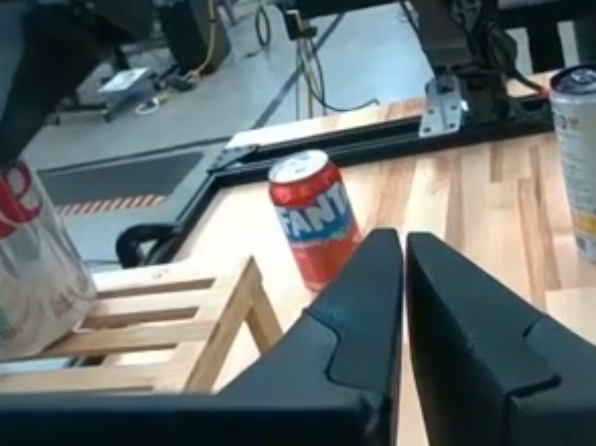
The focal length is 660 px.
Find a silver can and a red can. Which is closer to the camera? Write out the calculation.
Silver can: pixel (590, 88), depth ≈ 47.5 cm
Red can: pixel (307, 189), depth ≈ 55.5 cm
Compare the depths: 47.5 < 55.5
Closer: silver can
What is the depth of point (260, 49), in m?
4.761
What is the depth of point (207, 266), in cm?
37.6
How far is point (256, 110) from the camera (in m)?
3.682
